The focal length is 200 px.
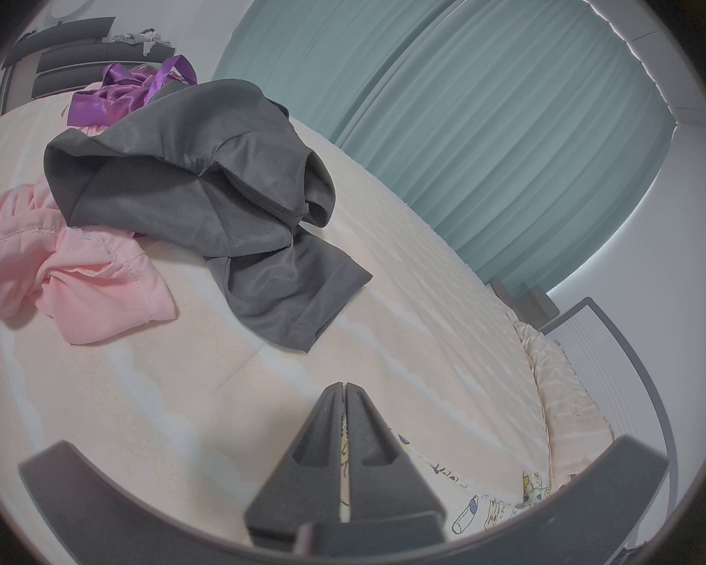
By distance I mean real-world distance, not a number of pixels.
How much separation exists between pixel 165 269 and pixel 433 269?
50.5 cm

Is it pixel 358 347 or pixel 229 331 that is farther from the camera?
pixel 358 347

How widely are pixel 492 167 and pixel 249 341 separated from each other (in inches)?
55.14

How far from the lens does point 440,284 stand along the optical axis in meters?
0.450

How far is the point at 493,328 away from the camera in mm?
540

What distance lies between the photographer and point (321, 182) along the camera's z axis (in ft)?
0.629

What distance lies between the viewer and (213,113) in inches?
5.16

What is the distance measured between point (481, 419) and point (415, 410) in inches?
5.71

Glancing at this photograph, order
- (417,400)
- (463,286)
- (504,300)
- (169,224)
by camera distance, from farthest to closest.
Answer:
1. (504,300)
2. (463,286)
3. (417,400)
4. (169,224)

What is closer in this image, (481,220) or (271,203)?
(271,203)

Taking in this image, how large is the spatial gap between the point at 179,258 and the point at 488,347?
22.08 inches

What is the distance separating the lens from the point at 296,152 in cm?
15.2

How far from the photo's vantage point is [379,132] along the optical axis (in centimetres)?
106.0

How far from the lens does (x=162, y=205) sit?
3.90 inches

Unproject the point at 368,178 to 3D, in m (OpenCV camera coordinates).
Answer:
(0.064, -0.423, 0.770)

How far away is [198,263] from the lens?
0.441 feet

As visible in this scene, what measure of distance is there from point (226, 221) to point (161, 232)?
0.050 m

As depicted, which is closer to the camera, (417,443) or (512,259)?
(417,443)

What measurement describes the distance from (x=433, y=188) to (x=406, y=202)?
19.1cm

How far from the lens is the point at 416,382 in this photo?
7.73 inches

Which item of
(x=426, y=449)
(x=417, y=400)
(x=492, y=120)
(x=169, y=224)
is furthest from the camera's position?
(x=492, y=120)

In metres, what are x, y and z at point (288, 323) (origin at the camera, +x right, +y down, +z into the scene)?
(-0.044, 0.028, 0.132)

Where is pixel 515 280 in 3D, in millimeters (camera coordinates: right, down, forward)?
(1165, -11, 1223)
